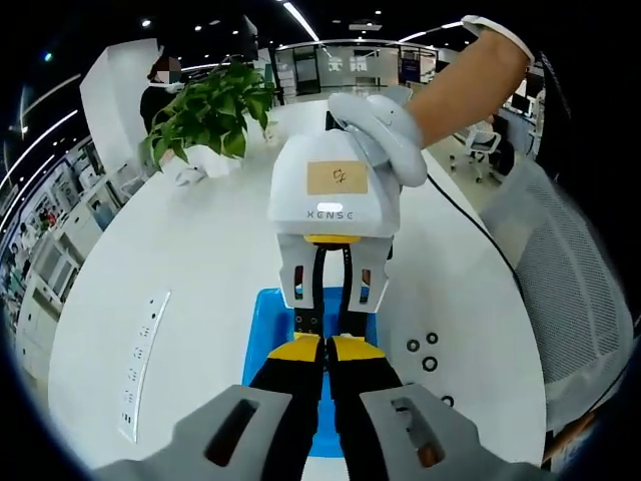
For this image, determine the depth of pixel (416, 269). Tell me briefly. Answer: It's 28.0 centimetres away.
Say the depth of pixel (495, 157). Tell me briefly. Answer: It's roughly 169.3 centimetres from the lens.
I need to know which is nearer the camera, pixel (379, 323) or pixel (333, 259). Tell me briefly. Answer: Pixel (379, 323), I think.
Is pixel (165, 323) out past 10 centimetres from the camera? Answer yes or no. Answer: Yes
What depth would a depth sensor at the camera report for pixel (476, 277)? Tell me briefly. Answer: Close to 25.4 centimetres.
